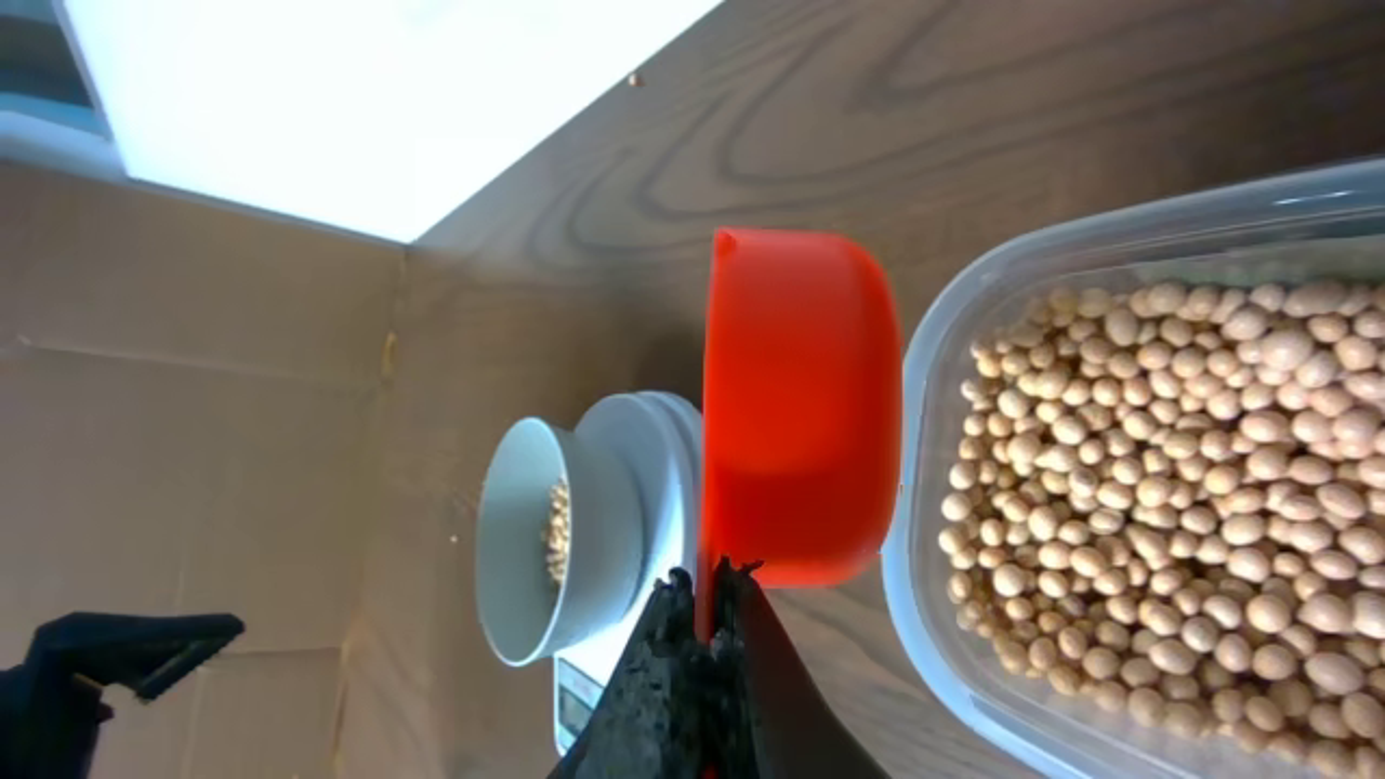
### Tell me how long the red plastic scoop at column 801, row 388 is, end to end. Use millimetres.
61 mm

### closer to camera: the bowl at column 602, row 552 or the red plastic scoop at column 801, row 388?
The red plastic scoop

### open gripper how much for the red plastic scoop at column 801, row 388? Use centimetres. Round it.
3 cm

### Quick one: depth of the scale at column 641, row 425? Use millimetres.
353 mm

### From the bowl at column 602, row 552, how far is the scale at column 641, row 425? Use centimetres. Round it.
7 cm

